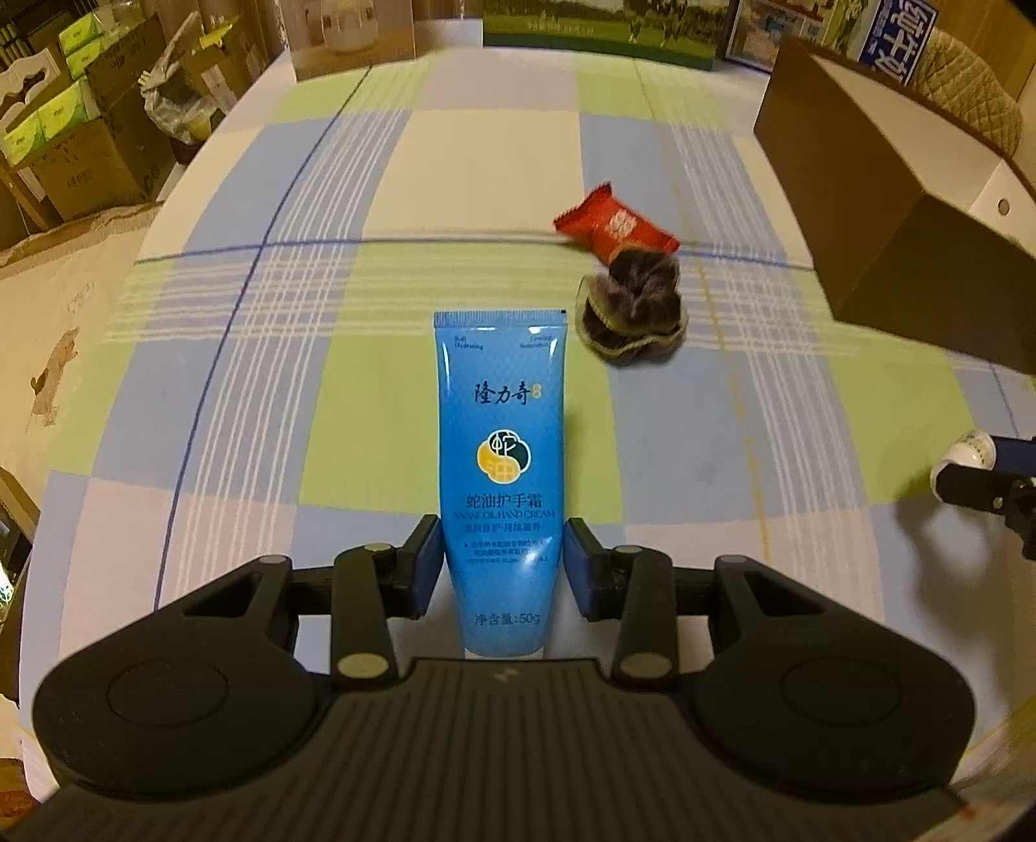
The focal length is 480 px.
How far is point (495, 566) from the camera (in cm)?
14.7
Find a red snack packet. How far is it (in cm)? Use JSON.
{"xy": [602, 223], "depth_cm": 26.5}
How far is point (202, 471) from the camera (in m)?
0.21
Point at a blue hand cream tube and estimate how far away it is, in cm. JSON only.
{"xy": [502, 361], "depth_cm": 15.3}
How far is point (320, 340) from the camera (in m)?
0.25
